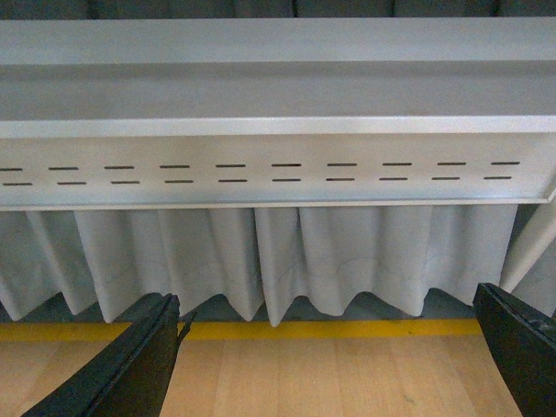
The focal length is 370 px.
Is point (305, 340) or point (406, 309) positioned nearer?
point (406, 309)

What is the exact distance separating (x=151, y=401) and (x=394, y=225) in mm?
673

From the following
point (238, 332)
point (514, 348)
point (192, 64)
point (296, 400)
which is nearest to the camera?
point (514, 348)

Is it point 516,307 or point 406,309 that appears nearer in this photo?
point 516,307

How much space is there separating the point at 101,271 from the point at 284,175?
1.321 ft

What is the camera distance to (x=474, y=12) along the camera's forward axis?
536 mm

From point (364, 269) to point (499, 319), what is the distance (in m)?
0.673

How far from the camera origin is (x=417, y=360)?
0.755 meters

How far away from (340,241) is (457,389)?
0.365 metres

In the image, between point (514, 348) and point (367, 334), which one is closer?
point (514, 348)

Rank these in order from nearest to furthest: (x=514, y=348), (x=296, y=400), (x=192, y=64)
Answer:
(x=514, y=348)
(x=192, y=64)
(x=296, y=400)

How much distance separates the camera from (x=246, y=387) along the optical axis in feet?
2.337

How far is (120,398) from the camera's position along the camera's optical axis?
0.071 meters

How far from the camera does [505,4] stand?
52.9 cm

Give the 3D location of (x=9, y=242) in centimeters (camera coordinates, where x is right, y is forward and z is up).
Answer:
(-52.2, 71.1, -6.7)

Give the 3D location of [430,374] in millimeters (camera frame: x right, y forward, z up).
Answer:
(310, 726, -336)

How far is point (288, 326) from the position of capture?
2.748ft

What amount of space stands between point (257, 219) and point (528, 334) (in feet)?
1.880

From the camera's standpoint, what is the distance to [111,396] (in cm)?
6.8

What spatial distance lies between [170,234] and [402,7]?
1.818 feet

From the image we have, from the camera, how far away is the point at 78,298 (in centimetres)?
77.7

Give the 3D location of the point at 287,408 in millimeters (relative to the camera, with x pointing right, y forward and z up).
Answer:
(18, 674, -374)

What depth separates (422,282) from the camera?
0.701 metres
